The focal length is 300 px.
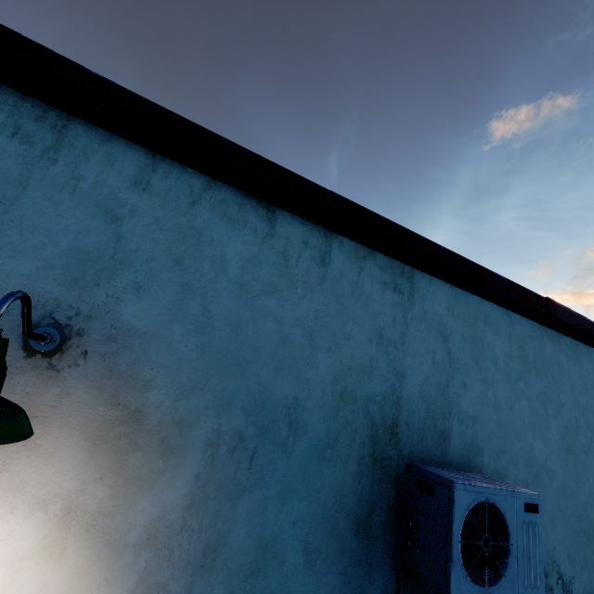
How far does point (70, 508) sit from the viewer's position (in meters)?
1.32

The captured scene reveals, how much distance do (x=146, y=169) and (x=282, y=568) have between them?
2.38 m

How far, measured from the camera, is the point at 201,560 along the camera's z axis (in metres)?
1.47

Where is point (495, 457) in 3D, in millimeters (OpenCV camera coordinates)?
(1603, 1295, 2402)

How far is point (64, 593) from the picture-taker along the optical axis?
1.25m

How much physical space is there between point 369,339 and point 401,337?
0.97ft

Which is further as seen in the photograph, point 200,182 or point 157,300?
point 200,182

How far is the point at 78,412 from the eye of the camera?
1.40 m

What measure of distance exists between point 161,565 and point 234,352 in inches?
41.0

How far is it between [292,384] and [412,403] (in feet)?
3.17

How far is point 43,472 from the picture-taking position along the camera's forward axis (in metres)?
1.31

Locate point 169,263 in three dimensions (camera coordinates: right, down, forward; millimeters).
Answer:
(-733, -195, 1707)

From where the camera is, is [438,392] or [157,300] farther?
[438,392]

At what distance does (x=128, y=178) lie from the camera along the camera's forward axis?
5.63 ft

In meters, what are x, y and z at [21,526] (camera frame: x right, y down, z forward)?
(-1.15, 0.96, 1.25)

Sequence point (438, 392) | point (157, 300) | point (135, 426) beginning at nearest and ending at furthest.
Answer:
point (135, 426)
point (157, 300)
point (438, 392)

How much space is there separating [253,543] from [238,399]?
740 millimetres

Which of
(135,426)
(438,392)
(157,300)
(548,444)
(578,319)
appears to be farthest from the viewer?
(578,319)

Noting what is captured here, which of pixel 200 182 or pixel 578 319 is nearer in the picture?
pixel 200 182

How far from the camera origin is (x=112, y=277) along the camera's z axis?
158cm

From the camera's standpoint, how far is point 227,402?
5.49ft

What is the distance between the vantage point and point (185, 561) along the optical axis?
1443mm

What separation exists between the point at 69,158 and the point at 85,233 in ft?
1.43
